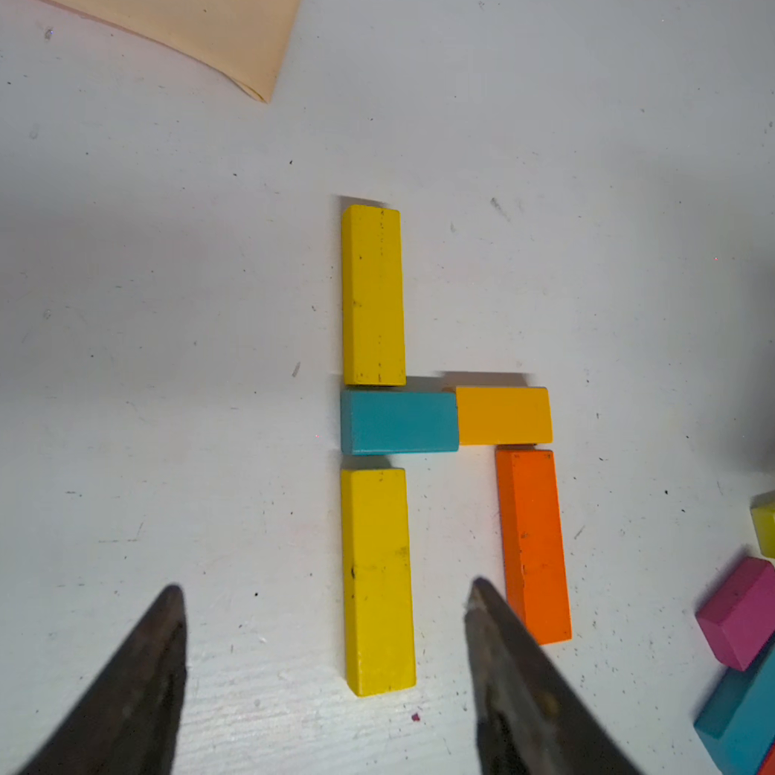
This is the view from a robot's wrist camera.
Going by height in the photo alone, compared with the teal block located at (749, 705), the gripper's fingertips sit higher.
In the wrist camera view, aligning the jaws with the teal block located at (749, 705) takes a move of 24 centimeters to the right and 22 centimeters down.
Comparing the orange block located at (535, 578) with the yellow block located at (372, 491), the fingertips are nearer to the yellow block.
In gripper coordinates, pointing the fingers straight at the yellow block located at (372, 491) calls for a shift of 2 centimeters to the right and 9 centimeters down.
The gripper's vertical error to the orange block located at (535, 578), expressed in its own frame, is 14 centimeters down.
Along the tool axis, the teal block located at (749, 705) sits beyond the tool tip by 10 centimeters.
